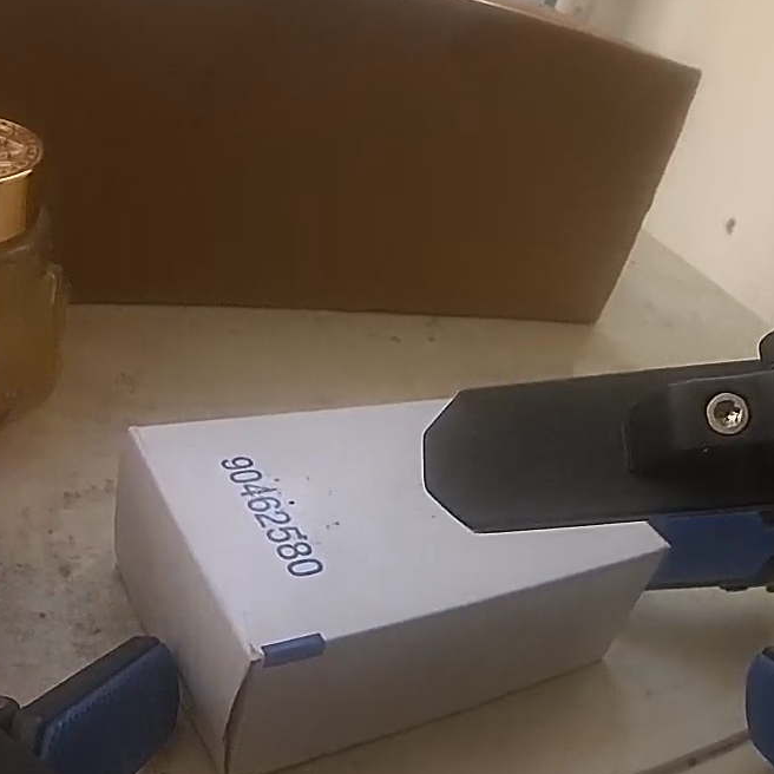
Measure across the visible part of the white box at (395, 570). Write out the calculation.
Real size ≈ 6.4 cm
Opposite edges: (344, 409), (442, 715)
Size in the image = sqrt((442 - 344)^2 + (715 - 409)^2) = 321 px
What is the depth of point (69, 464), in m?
0.20
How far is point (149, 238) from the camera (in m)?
0.26
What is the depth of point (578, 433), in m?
0.11
